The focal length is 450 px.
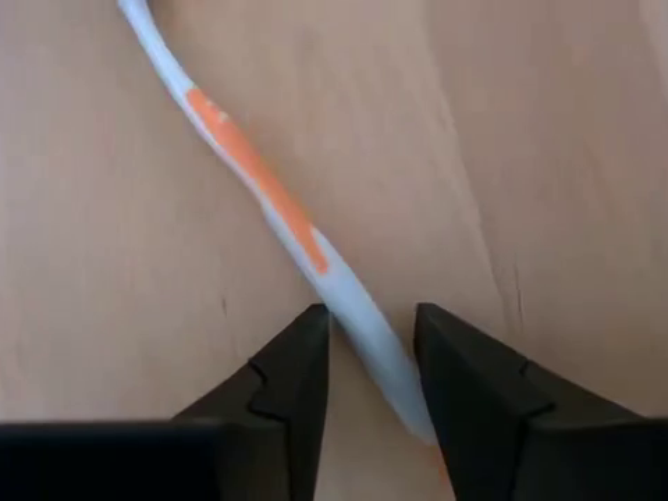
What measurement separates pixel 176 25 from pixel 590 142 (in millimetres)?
96

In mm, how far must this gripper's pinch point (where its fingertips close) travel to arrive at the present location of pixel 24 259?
89

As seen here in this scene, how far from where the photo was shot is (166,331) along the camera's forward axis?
105 millimetres

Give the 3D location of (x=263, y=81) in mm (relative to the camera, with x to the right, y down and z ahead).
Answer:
(-16, -38, 102)

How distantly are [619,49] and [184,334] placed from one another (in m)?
0.110

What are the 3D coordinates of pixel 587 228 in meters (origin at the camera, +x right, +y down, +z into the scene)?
(0.049, -0.004, 0.086)

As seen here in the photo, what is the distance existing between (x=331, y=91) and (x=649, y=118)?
0.210ft

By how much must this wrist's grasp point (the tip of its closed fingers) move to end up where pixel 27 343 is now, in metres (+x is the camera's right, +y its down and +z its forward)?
(-0.087, 0.005, 0.002)

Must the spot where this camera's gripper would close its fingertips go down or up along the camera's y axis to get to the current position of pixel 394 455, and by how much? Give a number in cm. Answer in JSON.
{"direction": "down", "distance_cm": 2.4}

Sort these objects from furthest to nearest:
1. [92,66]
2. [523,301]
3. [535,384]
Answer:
[92,66] → [523,301] → [535,384]

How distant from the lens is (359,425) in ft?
0.305

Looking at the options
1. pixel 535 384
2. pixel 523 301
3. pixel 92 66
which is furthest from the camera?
pixel 92 66

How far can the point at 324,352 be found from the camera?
8.6cm

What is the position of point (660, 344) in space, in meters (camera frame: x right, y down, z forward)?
(0.060, 0.017, 0.083)

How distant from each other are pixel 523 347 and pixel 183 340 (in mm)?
73

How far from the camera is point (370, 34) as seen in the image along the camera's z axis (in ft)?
0.323

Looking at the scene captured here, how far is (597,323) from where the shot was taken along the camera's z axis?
0.085 metres

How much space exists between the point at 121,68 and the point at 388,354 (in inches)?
3.61

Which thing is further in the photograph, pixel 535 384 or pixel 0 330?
pixel 0 330

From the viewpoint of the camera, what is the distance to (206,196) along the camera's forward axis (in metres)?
0.104

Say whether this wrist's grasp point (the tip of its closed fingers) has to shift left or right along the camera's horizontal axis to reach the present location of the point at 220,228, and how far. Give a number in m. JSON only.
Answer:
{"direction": "left", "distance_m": 0.037}

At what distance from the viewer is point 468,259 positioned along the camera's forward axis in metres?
0.090

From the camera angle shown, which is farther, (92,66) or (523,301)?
(92,66)

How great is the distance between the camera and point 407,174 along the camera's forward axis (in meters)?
0.094

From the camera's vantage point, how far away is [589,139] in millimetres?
88

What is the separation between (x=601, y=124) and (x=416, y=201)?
0.128 feet
